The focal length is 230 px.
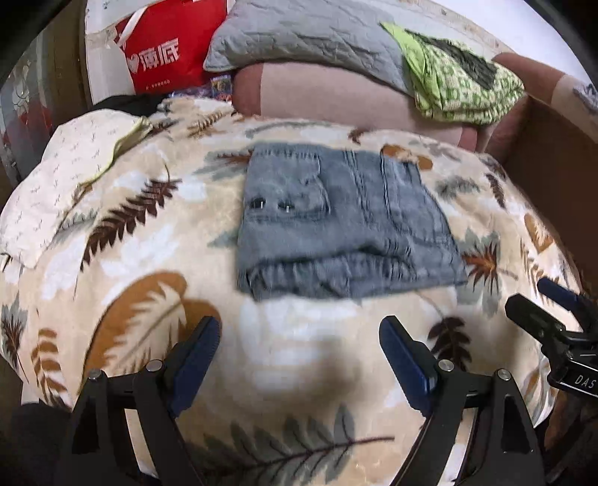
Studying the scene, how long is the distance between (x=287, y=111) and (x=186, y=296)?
57.0 cm

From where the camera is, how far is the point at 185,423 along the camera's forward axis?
0.112 metres

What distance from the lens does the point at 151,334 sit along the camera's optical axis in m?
0.147

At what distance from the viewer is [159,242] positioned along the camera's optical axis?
0.211 m

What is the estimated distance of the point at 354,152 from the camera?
263 mm

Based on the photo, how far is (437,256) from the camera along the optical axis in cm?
18.9

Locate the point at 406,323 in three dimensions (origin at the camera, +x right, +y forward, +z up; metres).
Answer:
(0.093, 0.176, -0.058)

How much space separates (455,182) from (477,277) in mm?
240

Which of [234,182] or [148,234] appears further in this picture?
[234,182]

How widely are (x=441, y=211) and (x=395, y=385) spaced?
194 mm

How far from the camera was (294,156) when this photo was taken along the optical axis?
245 millimetres

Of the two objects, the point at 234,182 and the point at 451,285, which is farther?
the point at 234,182

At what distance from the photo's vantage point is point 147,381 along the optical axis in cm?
5.8

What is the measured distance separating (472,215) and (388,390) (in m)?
0.313

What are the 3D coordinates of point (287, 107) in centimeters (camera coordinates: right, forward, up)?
(-2.9, 53.1, 40.7)

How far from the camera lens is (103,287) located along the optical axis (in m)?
0.164

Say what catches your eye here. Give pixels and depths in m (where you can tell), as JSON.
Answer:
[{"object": "red bag", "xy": [161, 56]}, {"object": "green patterned cloth", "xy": [459, 86]}, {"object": "grey pillow", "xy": [307, 37]}, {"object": "jeans", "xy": [336, 224], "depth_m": 0.181}, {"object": "leaf-print blanket", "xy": [142, 283], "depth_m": 0.175}]

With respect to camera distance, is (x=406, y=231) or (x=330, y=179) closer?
(x=406, y=231)
